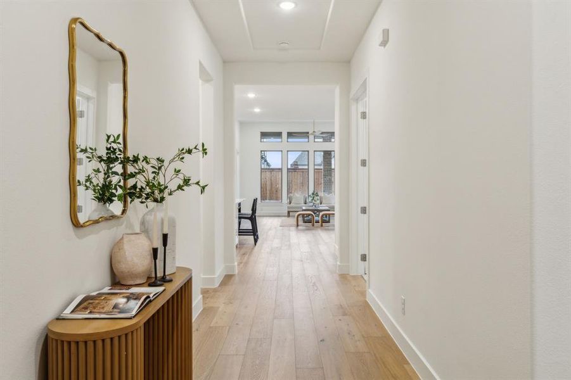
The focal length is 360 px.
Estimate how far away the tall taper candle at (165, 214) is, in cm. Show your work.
Edge pixels: (166, 199), (165, 234)
Physical span ~ 17.4 cm
Span in the image = sqrt((166 - 165)**2 + (234 - 199)**2) = 35 px
Distance from the camera = focal length * physical span / span in the image = 360 * 17.4 / 35 = 179.0 cm
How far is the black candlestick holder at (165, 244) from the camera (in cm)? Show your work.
Edge pixels: (162, 233), (166, 282)
Physical span ~ 24.4 cm
Span in the image = sqrt((166 - 162)**2 + (282 - 233)**2) = 49 px
Distance from the camera = focal length * physical span / span in the image = 360 * 24.4 / 49 = 179.3 cm
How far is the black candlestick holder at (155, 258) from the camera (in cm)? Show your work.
Edge pixels: (155, 246), (155, 286)
Physical span ~ 18.9 cm
Span in the image = 286 - 246 = 40 px
Distance from the camera = focal length * physical span / span in the image = 360 * 18.9 / 40 = 170.1 cm
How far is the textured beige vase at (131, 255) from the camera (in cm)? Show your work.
Edge pixels: (131, 233), (131, 285)
Physical span ~ 24.2 cm
Span in the image = 285 - 233 = 52 px
Distance from the camera = focal length * physical span / span in the image = 360 * 24.2 / 52 = 167.5 cm
